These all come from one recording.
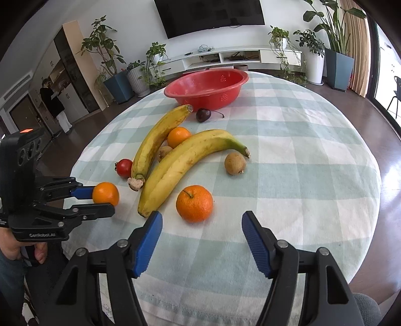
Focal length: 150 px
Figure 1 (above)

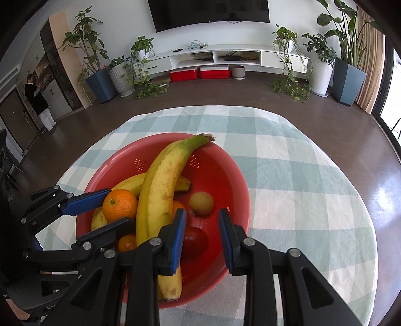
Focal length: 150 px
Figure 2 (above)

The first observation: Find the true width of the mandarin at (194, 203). Around 3.8 cm, I'd say.
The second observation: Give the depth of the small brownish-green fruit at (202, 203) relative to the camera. 15.8 cm or so.
